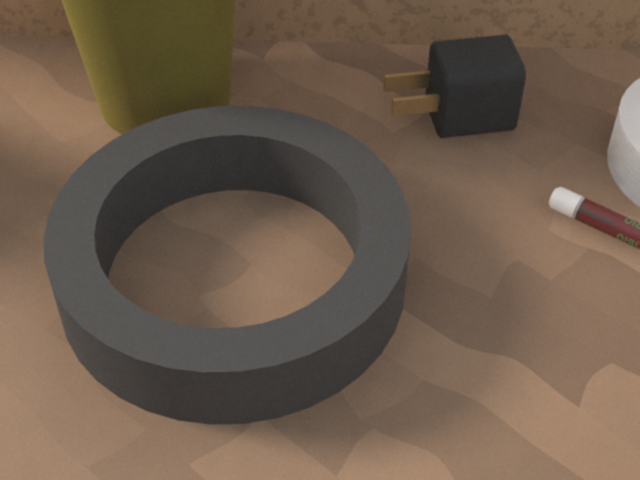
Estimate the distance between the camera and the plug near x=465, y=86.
Approximately 339 millimeters
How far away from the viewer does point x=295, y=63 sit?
Approximately 387 millimeters
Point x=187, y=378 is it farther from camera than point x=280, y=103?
No
